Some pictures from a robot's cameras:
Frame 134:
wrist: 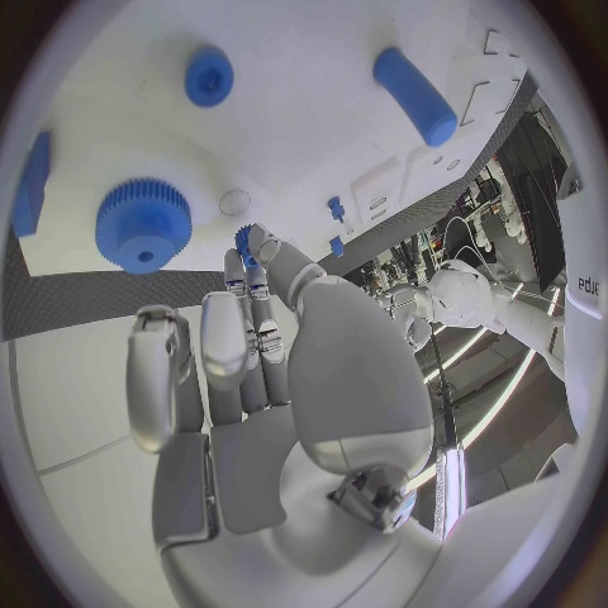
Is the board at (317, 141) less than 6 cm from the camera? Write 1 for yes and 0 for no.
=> 0
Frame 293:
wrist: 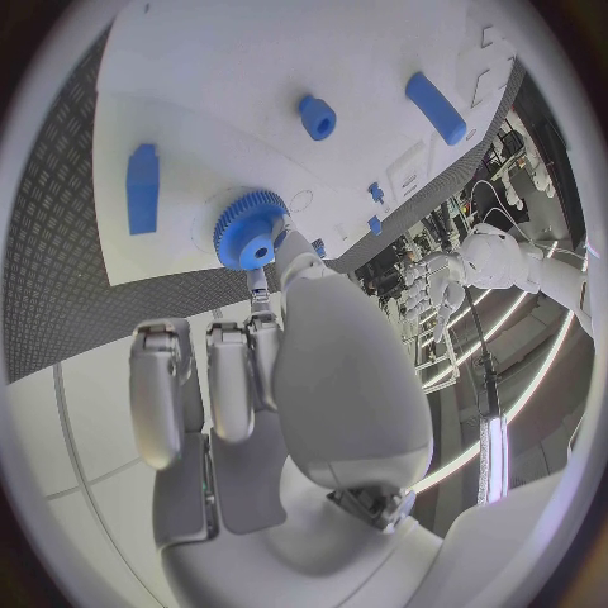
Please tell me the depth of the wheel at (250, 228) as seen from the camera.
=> 11.3 cm.
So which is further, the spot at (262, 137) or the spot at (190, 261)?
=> The spot at (190, 261).
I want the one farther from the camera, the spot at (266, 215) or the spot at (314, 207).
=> The spot at (314, 207).
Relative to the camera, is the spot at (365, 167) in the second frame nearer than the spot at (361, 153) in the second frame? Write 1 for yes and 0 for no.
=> 0
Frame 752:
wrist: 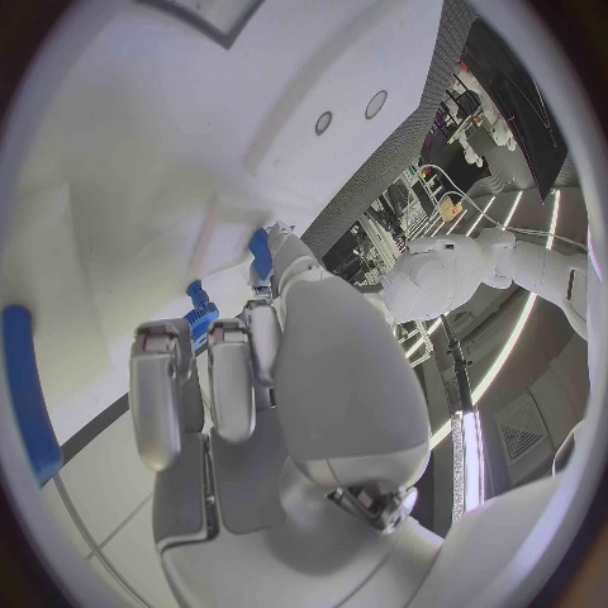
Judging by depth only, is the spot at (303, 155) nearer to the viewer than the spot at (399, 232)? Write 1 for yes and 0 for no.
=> 1
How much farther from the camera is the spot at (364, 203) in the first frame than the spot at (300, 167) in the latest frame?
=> 7.5 cm.
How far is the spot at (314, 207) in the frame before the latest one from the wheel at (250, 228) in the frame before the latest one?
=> 8.0 cm.
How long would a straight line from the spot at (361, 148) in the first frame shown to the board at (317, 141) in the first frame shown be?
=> 4.4 cm.
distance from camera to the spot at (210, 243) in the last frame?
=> 10.3 cm.
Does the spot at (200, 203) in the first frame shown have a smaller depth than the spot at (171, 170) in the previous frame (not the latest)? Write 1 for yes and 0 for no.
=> 0
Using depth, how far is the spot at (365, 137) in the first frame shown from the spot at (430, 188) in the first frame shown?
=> 20.1 cm.
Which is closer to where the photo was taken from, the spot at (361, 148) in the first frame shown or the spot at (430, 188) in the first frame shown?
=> The spot at (361, 148) in the first frame shown.
